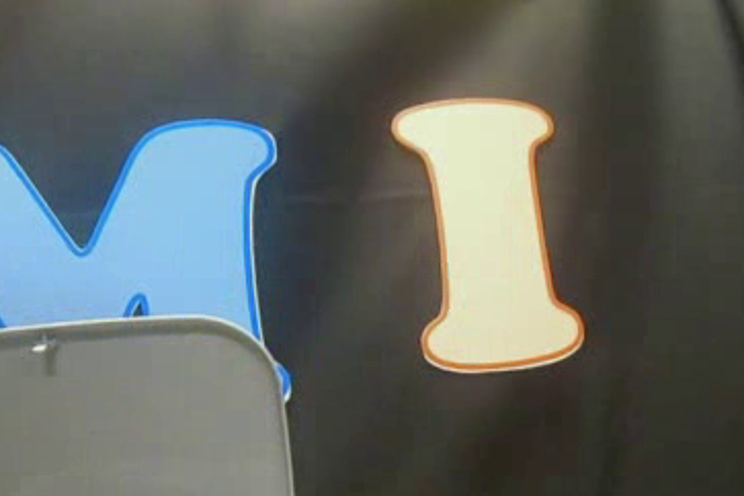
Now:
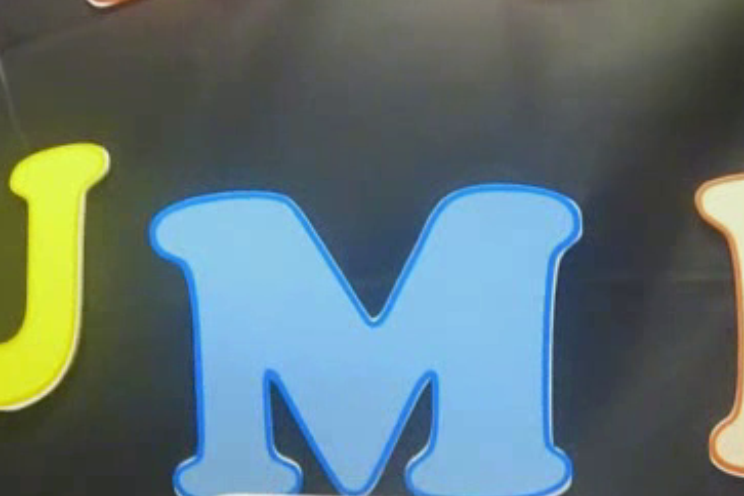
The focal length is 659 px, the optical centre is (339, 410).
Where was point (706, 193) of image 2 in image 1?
[401, 120]
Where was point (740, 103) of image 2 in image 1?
[446, 41]
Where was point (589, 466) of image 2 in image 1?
[306, 376]
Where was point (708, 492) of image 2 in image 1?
[426, 389]
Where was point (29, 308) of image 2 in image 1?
out of view
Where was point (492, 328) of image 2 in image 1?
[193, 251]
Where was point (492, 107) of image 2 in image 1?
[195, 55]
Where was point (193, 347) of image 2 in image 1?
out of view
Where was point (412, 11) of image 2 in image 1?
out of view
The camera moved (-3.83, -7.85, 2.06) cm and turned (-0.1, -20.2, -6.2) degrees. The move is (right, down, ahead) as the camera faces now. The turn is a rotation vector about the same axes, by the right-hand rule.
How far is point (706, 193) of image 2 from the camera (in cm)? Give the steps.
Same point in image 1: (401, 120)
Lens distortion: too large to triangulate
Estimated depth ≈ 47.5 cm
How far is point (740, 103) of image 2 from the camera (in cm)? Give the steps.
Same point in image 1: (446, 41)
Lens distortion: too large to triangulate
Estimated depth ≈ 46.0 cm
